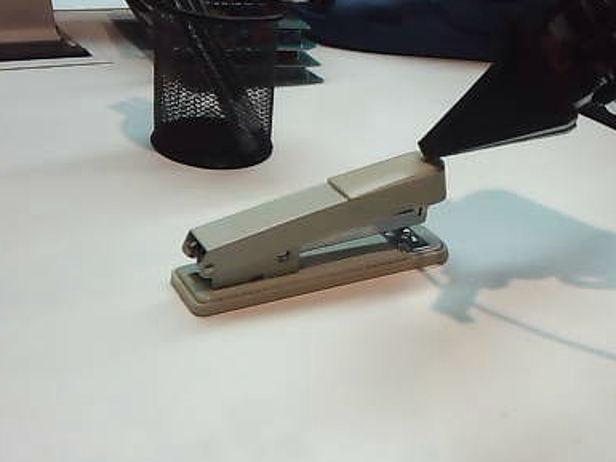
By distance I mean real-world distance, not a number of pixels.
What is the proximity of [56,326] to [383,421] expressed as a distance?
153mm

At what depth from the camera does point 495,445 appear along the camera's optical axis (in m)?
0.294

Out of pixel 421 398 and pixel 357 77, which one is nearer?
pixel 421 398

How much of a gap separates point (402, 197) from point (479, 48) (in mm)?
460

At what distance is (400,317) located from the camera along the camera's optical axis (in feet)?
1.206

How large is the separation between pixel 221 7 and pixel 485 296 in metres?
0.264

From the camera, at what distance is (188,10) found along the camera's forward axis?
45.5 cm

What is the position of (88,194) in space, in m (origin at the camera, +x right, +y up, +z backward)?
(-0.128, 0.021, -0.447)

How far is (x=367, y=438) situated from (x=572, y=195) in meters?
0.304

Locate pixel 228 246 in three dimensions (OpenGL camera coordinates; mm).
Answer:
(-38, -8, -352)

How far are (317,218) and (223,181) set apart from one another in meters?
0.130

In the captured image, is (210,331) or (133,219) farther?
(133,219)

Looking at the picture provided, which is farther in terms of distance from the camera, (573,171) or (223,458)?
(573,171)

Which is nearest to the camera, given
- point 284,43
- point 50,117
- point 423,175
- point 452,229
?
point 423,175

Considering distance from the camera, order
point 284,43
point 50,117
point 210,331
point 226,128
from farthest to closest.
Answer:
point 284,43
point 50,117
point 226,128
point 210,331

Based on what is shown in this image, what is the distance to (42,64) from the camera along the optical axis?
2.049 ft

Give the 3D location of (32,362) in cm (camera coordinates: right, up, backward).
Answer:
(-11.5, -5.6, -31.6)

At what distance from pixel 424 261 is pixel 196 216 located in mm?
137

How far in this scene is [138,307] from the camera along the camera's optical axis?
1.163 feet

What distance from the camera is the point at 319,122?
0.589m

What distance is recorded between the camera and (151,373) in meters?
0.315

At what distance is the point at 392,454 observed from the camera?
0.285 meters

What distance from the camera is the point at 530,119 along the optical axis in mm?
361
